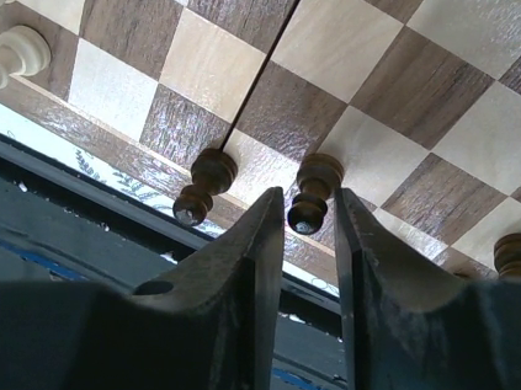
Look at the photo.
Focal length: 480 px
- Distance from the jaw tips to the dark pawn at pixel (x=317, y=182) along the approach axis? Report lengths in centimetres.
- 0.9 cm
